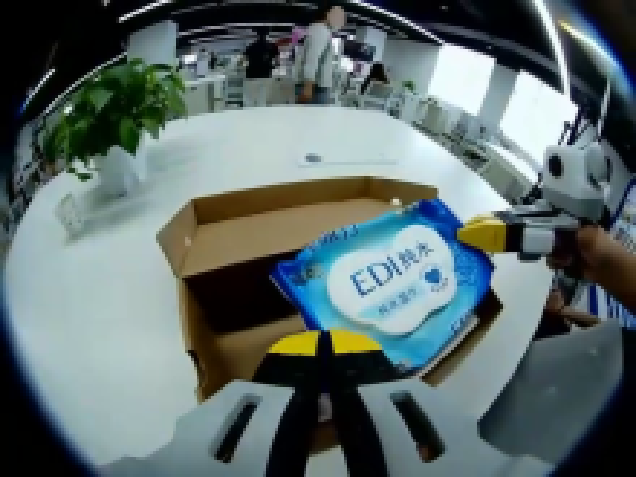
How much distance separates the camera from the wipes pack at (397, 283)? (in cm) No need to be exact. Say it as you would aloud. fourteen centimetres
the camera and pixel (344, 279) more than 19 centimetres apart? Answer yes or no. no
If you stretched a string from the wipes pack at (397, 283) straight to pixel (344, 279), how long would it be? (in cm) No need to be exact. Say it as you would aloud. four centimetres
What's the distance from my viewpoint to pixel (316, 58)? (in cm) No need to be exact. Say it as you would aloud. one hundred eighteen centimetres
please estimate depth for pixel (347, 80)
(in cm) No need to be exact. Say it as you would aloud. two hundred ninety-six centimetres
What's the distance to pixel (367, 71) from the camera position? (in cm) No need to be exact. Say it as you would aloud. two hundred ninety-six centimetres
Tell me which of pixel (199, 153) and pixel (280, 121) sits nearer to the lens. pixel (199, 153)
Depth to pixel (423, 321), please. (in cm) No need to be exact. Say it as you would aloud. thirteen centimetres
